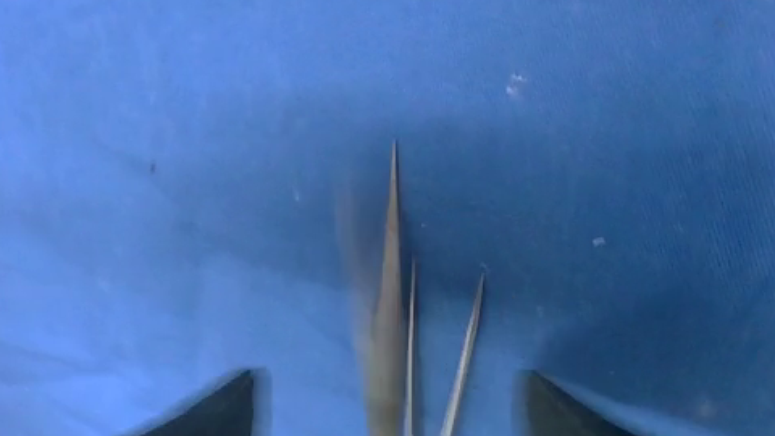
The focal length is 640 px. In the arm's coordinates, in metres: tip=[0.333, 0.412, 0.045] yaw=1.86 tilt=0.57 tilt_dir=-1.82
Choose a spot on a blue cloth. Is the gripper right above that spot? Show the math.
Blue cloth: pixel (638, 105)
Going straight down, the gripper lands at: (428, 339)
Gap right in the image: about 0.040 m
Gap up in the image: about 0.067 m
Image right, in the arm's axes = (cos(yaw), sin(yaw)) = (cos(1.86), sin(1.86)) = (-0.285, 0.958)
Image up, in the arm's axes = (-sin(yaw), cos(yaw)) = (-0.958, -0.285)
Move = gap right * image right + gap up * image up = 0.040 * (-0.285, 0.958) + 0.067 * (-0.958, -0.285) = (-0.076, 0.019) m
Target = tip + move = (0.333, 0.412) + (-0.076, 0.019) = (0.257, 0.431) m
Length of the move = sqrt((-0.076)^2 + 0.019^2) = 0.078 m
Lined up (within 0.02 m)? 0.078 >= 0.02, so no
